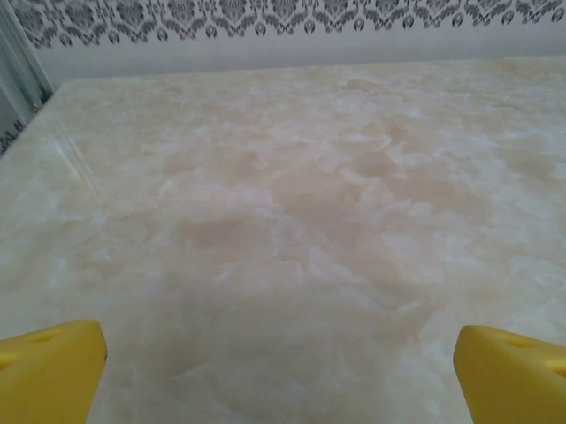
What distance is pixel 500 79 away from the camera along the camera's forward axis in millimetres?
398

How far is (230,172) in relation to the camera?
0.30m

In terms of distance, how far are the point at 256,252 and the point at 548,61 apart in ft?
1.46

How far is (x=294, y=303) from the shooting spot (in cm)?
21.5

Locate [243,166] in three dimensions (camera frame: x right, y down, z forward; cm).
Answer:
(-3.0, -4.3, 30.8)

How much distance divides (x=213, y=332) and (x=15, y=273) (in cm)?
15.2

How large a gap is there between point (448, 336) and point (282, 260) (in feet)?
0.36

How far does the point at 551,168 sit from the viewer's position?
289mm

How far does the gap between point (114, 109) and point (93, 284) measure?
0.773 feet

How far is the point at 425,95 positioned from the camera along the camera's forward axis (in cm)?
37.9

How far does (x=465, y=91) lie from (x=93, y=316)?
1.359 feet

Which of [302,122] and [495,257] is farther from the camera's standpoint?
[302,122]

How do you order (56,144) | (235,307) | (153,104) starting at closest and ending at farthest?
1. (235,307)
2. (56,144)
3. (153,104)

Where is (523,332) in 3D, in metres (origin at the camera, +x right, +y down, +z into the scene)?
(0.140, 0.067, 0.195)

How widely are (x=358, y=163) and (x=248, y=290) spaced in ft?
0.50

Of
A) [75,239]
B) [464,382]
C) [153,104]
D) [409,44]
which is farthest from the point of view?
[409,44]

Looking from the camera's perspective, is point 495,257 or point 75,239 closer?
point 495,257

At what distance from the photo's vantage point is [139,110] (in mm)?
384

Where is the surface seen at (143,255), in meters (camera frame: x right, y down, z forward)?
(-0.094, 0.029, 0.245)

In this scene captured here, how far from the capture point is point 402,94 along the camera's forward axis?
38.1cm

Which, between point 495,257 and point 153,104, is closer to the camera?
point 495,257

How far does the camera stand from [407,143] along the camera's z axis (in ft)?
1.05

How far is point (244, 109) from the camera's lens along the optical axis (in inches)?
14.70
